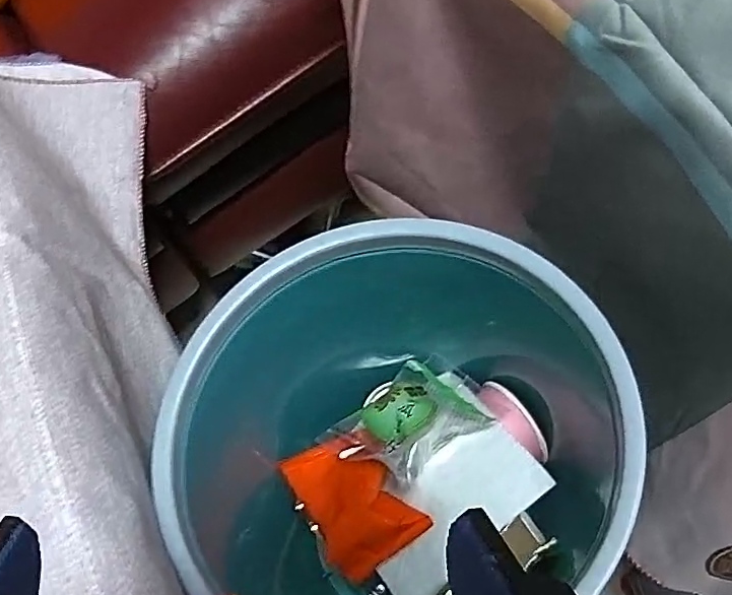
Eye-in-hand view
Question: The point at (441, 177) is it farther from camera than the point at (329, 66)?
Answer: No

Question: The point at (143, 496) — depth? Answer in cm.
Answer: 26.2 cm

Question: Please report the distance between the lens and the point at (694, 566). Answer in cm.
Answer: 27.4 cm

Question: Who's closer to the camera, the point at (48, 368) or the point at (554, 412)?
Answer: The point at (48, 368)

Question: how far away is the point at (441, 177) from the point at (694, 566)
Answer in cm.
Answer: 26.7 cm

Question: Camera distance of the point at (219, 450)? Answer in cm.
Answer: 33.5 cm

